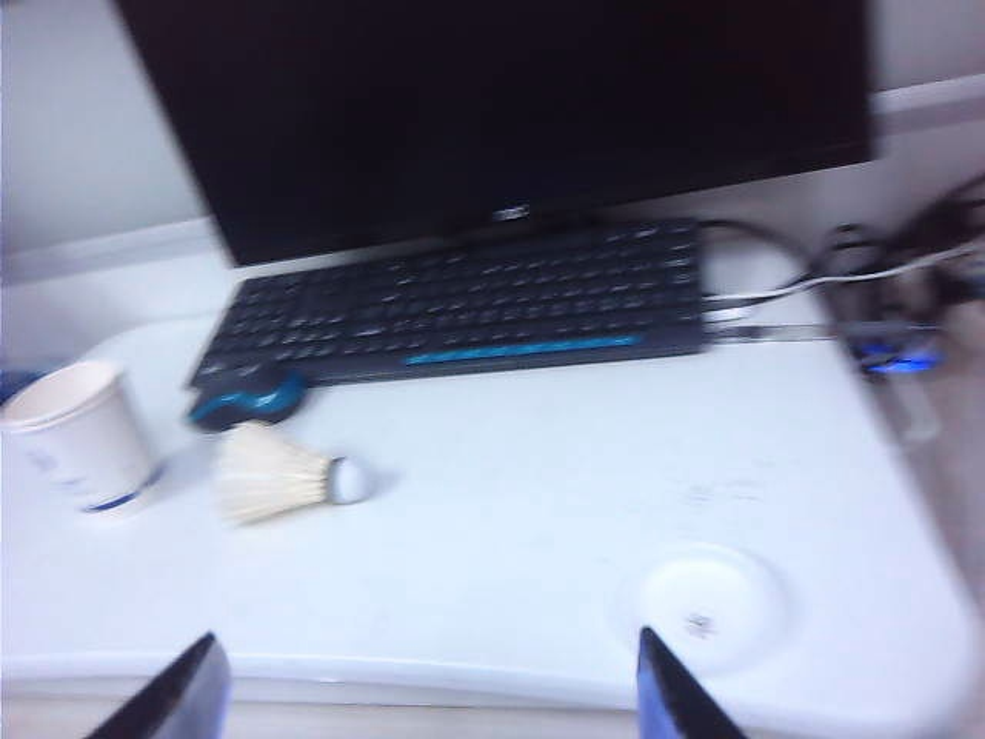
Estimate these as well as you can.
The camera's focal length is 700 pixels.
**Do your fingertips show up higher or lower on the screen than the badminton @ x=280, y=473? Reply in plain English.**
The fingertips are lower in the frame.

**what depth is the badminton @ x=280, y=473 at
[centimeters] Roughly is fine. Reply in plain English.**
Roughly 42 cm from the viewpoint.

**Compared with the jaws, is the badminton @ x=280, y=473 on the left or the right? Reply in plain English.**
The answer is left.

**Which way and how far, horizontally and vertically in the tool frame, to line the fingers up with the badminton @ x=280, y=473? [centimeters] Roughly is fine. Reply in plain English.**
Move the gripper 13 cm left and 19 cm down.

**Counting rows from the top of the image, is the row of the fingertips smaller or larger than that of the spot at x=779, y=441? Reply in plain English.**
The row number is larger for the fingertips.

